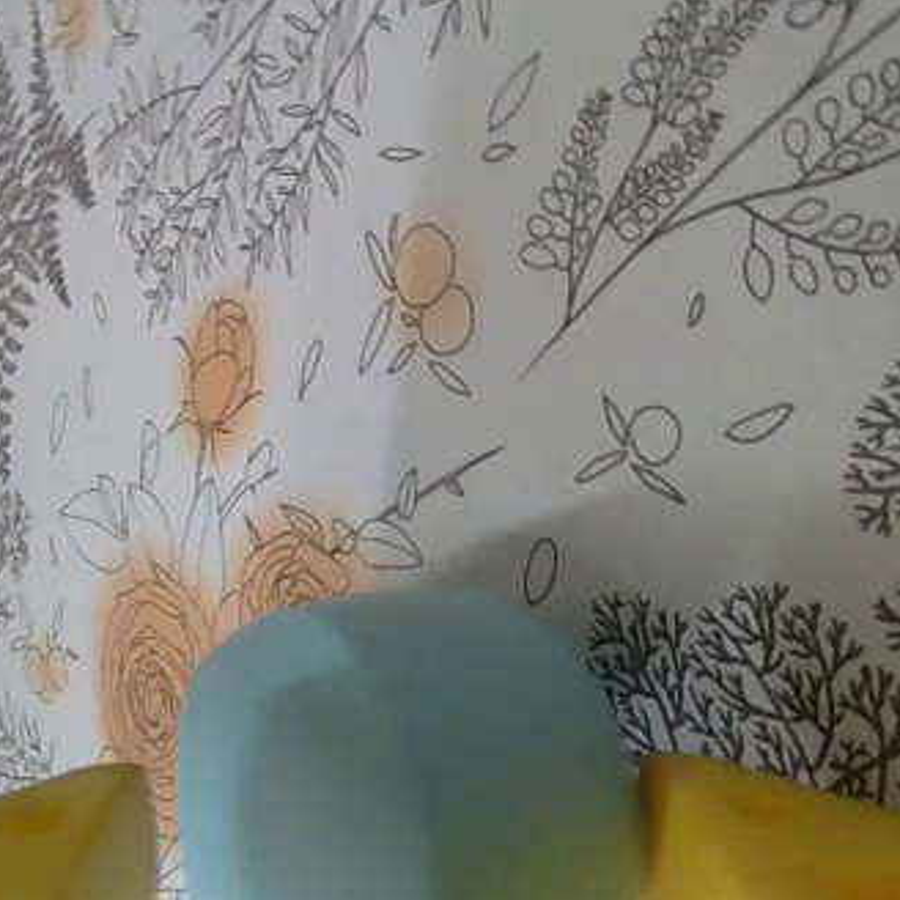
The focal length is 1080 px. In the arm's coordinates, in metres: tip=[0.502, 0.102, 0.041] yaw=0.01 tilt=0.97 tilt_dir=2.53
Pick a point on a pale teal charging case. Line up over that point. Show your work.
Pale teal charging case: pixel (407, 819)
Spot straight below the gripper: (397, 813)
Error right in the picture ~ 0.006 m
Error up in the picture ~ 0.002 m
Picture right, in the arm's axes = (cos(yaw), sin(yaw)) = (cos(0.01), sin(0.01)) = (1.000, 0.010)
Picture up, in the arm's axes = (-sin(yaw), cos(yaw)) = (-0.010, 1.000)
Move = error right * picture right + error up * picture up = 0.006 * (1.000, 0.010) + 0.002 * (-0.010, 1.000) = (0.006, 0.002) m
Target = tip + move = (0.502, 0.102) + (0.006, 0.002) = (0.508, 0.104) m
Distance to move = sqrt(0.006**2 + 0.002**2) = 0.006 m
Already lined up (within 0.02 m)? 0.006 < 0.02, so yes
